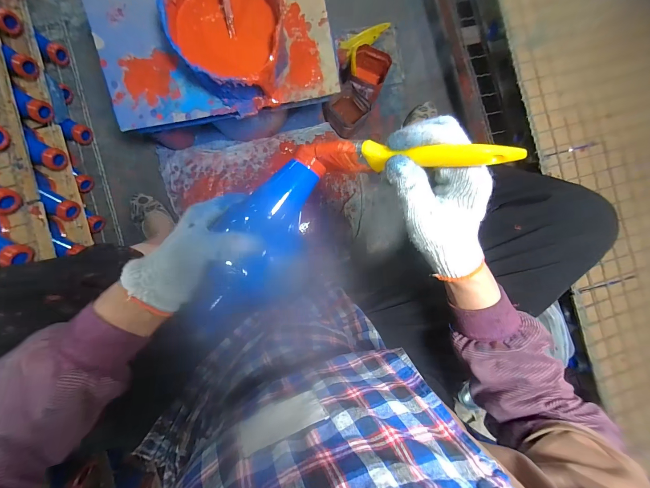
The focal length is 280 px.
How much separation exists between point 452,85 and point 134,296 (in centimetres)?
83.3

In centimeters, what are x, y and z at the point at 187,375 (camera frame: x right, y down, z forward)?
(-17.5, 16.6, 36.0)

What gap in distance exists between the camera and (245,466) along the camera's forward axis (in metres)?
0.17

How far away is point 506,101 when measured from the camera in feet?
2.04

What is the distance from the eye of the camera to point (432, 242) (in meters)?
0.24

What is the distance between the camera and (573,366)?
0.59 metres

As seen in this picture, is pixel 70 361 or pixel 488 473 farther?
pixel 70 361

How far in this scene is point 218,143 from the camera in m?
0.69

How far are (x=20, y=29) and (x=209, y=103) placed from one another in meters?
0.47

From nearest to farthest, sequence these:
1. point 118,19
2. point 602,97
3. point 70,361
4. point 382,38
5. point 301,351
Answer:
1. point 70,361
2. point 301,351
3. point 118,19
4. point 602,97
5. point 382,38

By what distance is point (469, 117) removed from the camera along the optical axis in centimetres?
68.2

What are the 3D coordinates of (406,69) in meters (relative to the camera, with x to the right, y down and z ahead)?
(0.213, -0.458, 0.743)

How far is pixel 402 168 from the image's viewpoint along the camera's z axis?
8.77 inches

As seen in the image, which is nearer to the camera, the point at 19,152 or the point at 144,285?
the point at 144,285

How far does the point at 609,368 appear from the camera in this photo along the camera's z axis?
527 mm

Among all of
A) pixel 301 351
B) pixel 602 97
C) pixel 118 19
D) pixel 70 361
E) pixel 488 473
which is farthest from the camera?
pixel 602 97

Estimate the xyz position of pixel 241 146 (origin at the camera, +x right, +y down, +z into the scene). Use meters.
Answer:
(-0.203, -0.239, 0.693)

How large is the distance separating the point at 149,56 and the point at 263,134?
261mm

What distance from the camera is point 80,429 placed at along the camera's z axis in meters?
0.25

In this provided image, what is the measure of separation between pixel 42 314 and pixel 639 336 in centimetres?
91.2

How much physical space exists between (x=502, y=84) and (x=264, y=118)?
0.53 meters

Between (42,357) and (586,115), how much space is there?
87.4 centimetres

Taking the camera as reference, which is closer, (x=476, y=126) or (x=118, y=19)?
(x=118, y=19)
